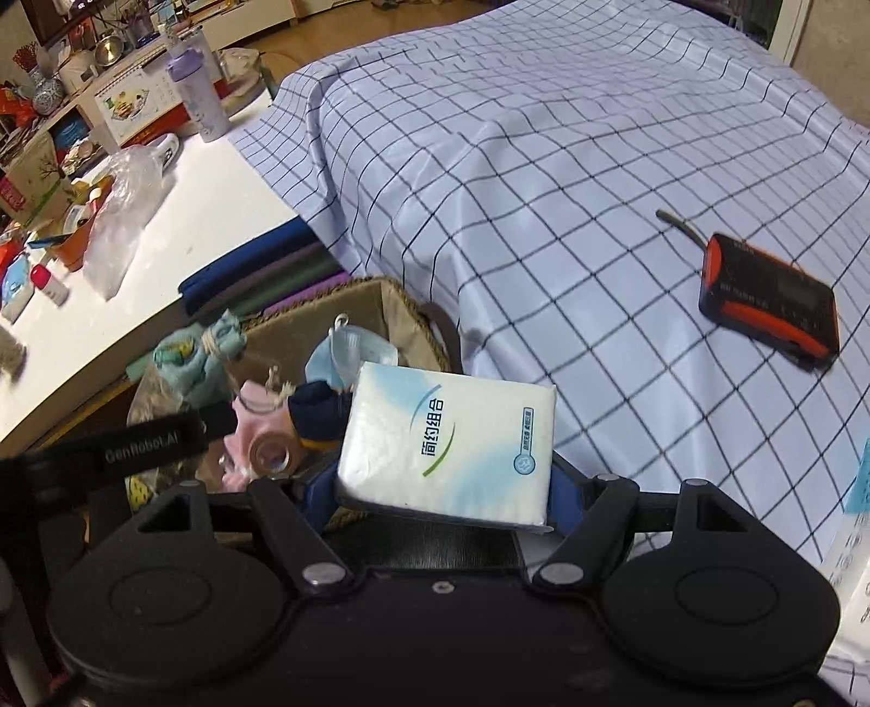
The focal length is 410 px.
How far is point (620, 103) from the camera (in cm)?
35.9
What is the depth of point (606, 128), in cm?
32.6
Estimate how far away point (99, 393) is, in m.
0.43
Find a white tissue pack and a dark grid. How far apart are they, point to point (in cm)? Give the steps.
White tissue pack: at (439, 445), depth ≈ 12.0 cm
Dark grid: at (496, 160), depth ≈ 31.5 cm
Gap in the image plane ≈ 19.9 cm
Depth gap = 31.5 − 12.0 = 19.5 cm
Straight-line distance = √(gap in the image plane² + depth gap²) = √(19.9² + 19.5²) = 27.9 cm
